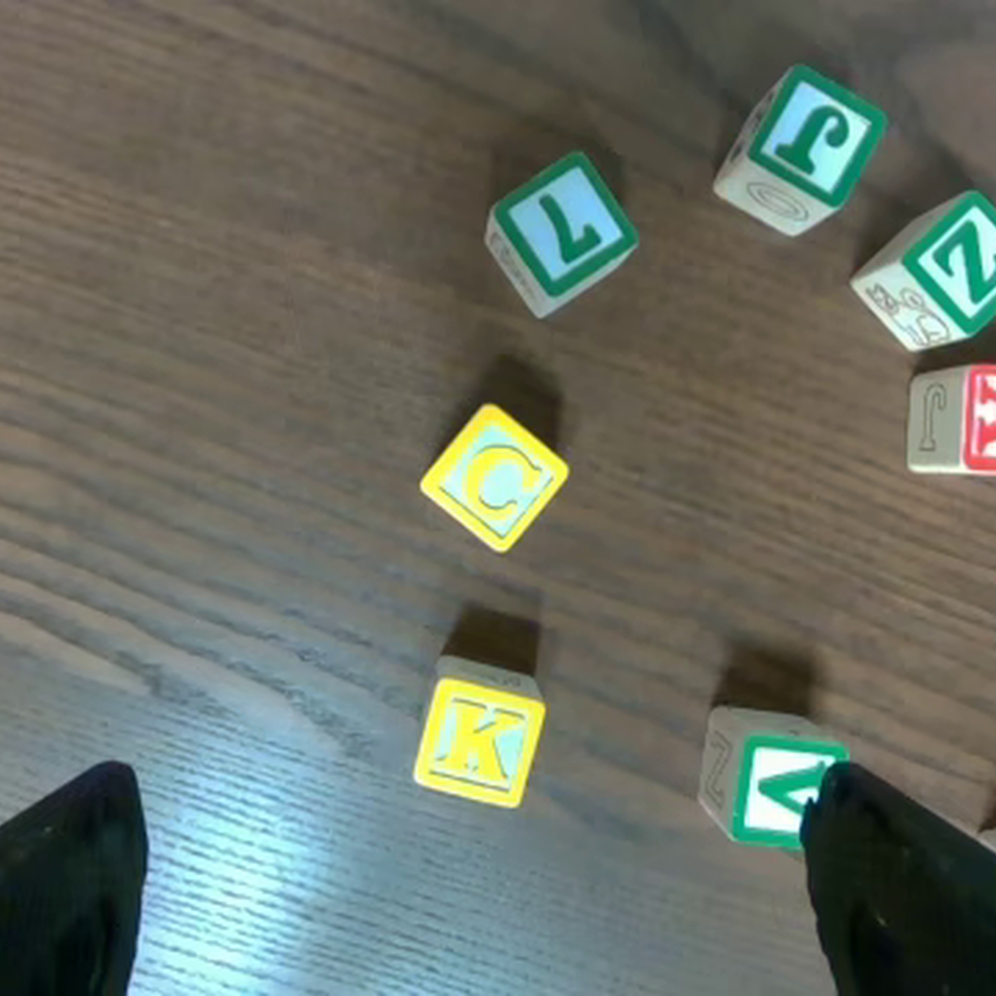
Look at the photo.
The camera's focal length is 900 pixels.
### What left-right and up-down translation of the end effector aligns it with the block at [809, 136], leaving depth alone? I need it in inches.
right: 3.6 inches / up: 2.1 inches

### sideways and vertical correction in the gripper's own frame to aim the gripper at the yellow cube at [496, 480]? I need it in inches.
right: 0.3 inches / down: 1.2 inches

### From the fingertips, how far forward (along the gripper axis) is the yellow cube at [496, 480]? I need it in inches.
around 5.8 inches

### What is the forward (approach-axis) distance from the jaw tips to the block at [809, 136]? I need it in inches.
around 7.5 inches

